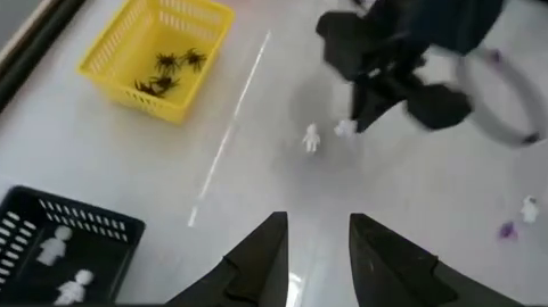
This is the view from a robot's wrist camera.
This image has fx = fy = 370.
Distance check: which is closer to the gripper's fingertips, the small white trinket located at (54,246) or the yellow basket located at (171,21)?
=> small white trinket
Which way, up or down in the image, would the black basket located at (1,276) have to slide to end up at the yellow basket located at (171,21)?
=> up
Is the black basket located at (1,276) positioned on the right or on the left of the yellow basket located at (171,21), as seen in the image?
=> left
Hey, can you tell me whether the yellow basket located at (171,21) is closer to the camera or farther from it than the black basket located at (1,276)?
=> farther
